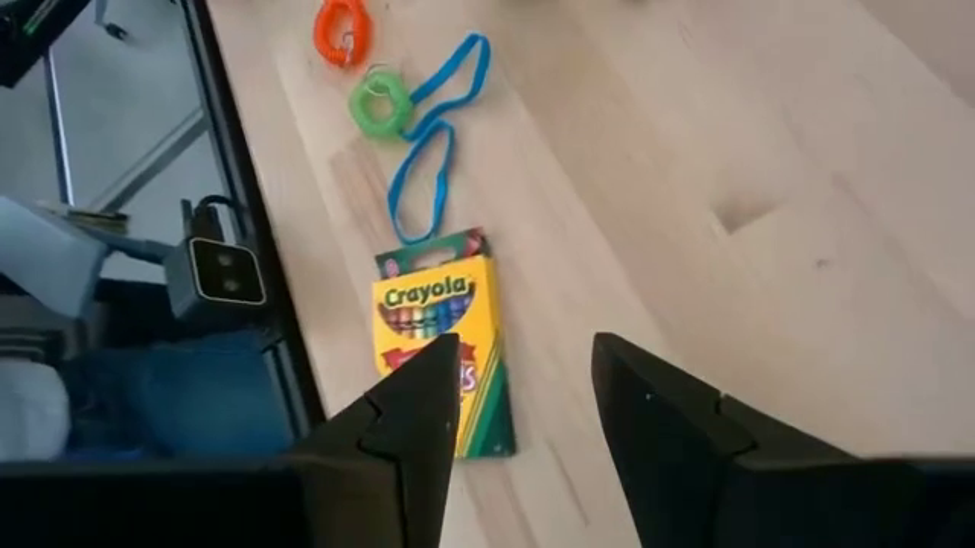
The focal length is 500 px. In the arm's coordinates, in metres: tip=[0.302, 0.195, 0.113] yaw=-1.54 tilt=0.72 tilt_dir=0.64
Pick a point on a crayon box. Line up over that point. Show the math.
Crayon box: at (442, 305)
Where the gripper would land: (638, 367)
Gap right in the image: about -0.095 m
Gap up in the image: about 0.032 m
Image right, in the arm's axes = (cos(yaw), sin(yaw)) = (cos(-1.54), sin(-1.54)) = (0.031, -1.000)
Image up, in the arm's axes = (-sin(yaw), cos(yaw)) = (1.000, 0.031)
Move = gap right * image right + gap up * image up = -0.095 * (0.031, -1.000) + 0.032 * (1.000, 0.031) = (0.029, 0.096) m
Target = tip + move = (0.302, 0.195) + (0.029, 0.096) = (0.331, 0.291) m
Length of the move = sqrt(0.029^2 + 0.096^2) = 0.100 m
Already lined up (within 0.02 m)? 0.100 >= 0.02, so no
